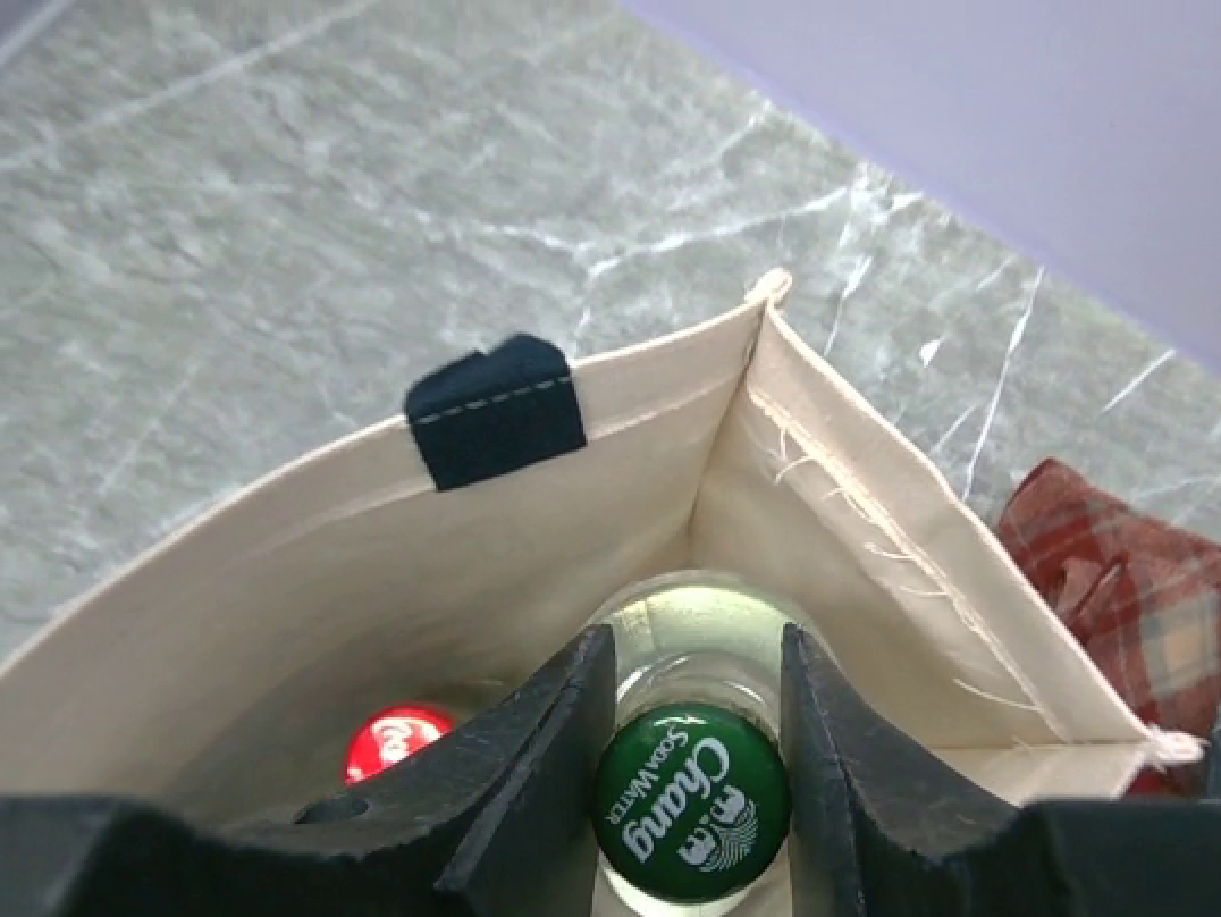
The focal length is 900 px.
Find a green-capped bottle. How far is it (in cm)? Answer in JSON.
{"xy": [693, 793], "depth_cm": 8.0}
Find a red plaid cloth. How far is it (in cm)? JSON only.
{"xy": [1172, 611], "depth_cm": 44.3}
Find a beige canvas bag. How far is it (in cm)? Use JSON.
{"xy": [203, 688], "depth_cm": 23.2}
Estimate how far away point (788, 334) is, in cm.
21.0
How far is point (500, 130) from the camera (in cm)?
50.5
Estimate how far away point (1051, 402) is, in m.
0.51
